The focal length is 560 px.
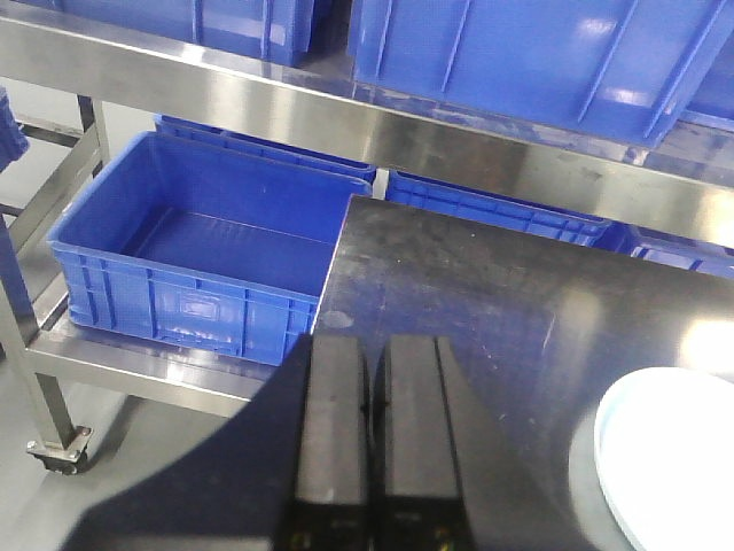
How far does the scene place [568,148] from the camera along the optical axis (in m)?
0.492

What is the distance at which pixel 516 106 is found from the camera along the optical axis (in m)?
0.536

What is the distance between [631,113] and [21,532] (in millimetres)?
1189

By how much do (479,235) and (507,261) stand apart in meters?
0.038

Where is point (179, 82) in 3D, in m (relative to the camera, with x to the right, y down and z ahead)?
(-0.153, -0.149, 0.505)

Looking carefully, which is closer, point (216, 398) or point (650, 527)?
point (650, 527)

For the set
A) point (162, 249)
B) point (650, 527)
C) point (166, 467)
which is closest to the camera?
point (166, 467)

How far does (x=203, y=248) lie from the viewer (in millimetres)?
1054

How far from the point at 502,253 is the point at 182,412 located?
97.3 centimetres

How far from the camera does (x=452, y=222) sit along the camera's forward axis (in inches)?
21.86

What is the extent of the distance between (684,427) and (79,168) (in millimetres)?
1391

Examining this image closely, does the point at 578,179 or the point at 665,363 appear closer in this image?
the point at 665,363

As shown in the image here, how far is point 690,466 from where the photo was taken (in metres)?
0.398

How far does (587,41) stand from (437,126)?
148 mm

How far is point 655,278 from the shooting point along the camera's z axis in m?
0.543

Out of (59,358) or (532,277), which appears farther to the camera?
(59,358)

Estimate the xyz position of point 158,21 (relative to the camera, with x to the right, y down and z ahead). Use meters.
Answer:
(-0.177, -0.209, 0.522)

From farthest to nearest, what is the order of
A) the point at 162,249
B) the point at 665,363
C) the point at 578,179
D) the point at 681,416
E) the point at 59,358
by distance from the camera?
the point at 162,249, the point at 59,358, the point at 578,179, the point at 665,363, the point at 681,416

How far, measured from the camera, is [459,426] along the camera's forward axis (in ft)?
0.290

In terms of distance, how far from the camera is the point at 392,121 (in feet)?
1.615

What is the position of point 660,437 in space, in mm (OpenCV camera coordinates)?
(218, 133, 410)

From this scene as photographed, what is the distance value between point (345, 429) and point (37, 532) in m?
1.221

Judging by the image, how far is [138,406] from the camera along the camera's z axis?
4.172ft
